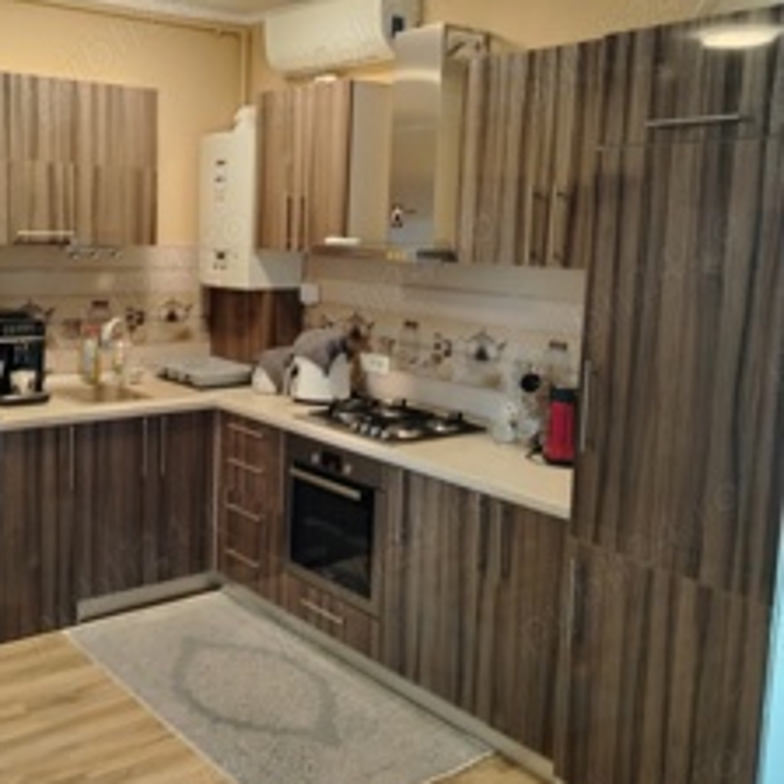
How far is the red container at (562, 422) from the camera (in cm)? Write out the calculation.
Edges: (562, 387), (557, 465)
Physical size ~ 26.3 cm
Size in pixels = sqrt((562 - 557)**2 + (465 - 387)**2) = 78 px
Focal length ~ 970 px
Depth = focal length * physical size / size in pixels = 970 * 26.3 / 78 = 327.1 cm
